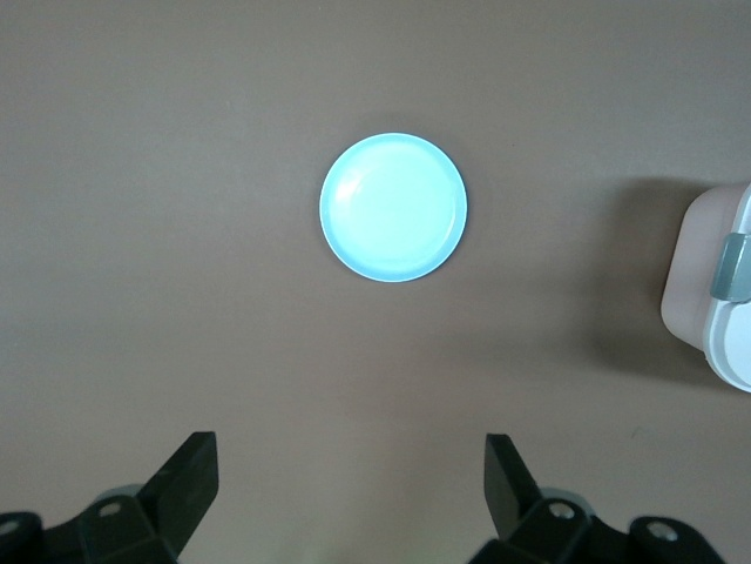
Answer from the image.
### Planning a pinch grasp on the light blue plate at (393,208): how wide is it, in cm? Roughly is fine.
19 centimetres.

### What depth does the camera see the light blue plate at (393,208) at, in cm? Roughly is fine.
59 centimetres.

